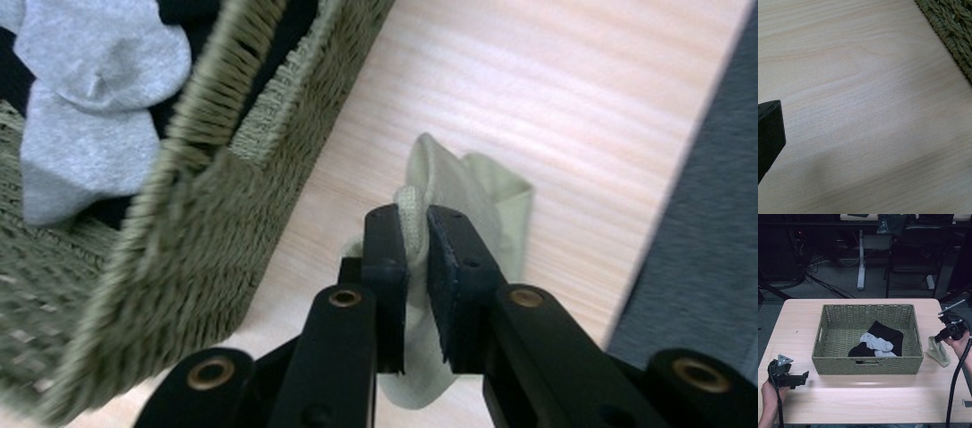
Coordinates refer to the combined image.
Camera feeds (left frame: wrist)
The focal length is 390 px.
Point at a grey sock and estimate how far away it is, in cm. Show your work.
Position in the image: (88, 98)
Endpoints: (27, 112), (174, 94)
Span in pixels = √((174 − 27)² + (112 − 94)²) = 148 px
Physical span ≈ 7.5 cm
Distance from the camera = focal length × physical span / span in pixels = 390 × 7.5 / 148 = 19.8 cm
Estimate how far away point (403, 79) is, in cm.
21.8
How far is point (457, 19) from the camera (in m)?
0.217
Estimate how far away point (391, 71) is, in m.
0.219
